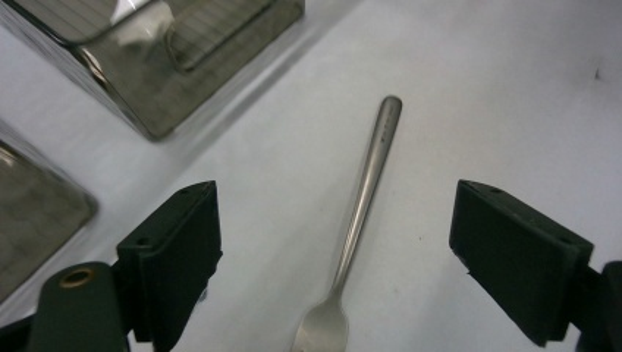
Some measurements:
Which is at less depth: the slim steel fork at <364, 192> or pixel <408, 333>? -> Pixel <408, 333>
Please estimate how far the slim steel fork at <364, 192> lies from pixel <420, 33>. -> 13.8 centimeters
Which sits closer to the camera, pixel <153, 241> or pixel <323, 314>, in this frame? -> Pixel <153, 241>
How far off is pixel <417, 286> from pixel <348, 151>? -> 8.3 centimeters
